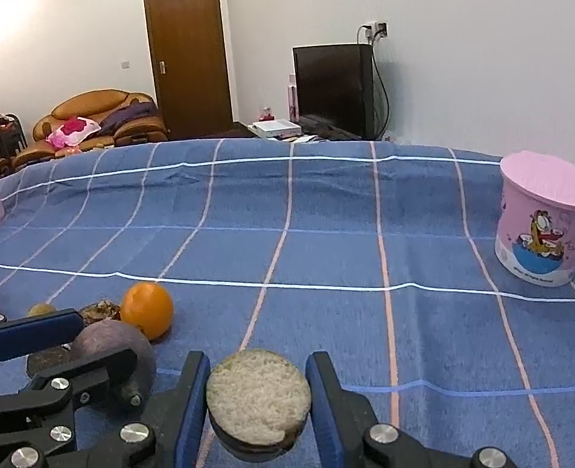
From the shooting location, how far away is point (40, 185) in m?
0.469

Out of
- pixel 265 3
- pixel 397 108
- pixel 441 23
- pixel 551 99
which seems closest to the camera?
pixel 551 99

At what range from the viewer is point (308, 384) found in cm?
11.0

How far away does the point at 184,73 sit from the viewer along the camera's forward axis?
4.015 m

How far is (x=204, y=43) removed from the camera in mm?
3960

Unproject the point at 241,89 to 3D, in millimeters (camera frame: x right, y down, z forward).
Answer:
(-507, -1697, 4094)

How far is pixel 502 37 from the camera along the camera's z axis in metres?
0.883

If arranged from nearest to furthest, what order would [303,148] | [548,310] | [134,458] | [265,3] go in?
[134,458] → [548,310] → [303,148] → [265,3]

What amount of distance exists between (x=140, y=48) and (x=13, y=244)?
4.194 meters

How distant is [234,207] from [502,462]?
1.157 ft

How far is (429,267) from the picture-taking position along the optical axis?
0.935ft

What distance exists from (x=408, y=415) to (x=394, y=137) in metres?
1.598

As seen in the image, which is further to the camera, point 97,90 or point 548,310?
point 97,90

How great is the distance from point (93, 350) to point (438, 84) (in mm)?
1430

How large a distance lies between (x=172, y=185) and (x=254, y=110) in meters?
3.526

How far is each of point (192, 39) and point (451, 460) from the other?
464.5cm

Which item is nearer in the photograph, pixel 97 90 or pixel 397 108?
pixel 397 108

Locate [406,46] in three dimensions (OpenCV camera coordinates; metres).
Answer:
(0.509, -0.786, 1.355)

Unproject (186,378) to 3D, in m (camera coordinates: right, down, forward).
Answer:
(-0.029, 0.042, 0.098)

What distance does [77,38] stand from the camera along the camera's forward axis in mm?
3322

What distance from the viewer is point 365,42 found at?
158.3cm

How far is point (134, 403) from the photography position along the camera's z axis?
0.164 meters

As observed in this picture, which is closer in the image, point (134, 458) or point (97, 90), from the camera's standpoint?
point (134, 458)
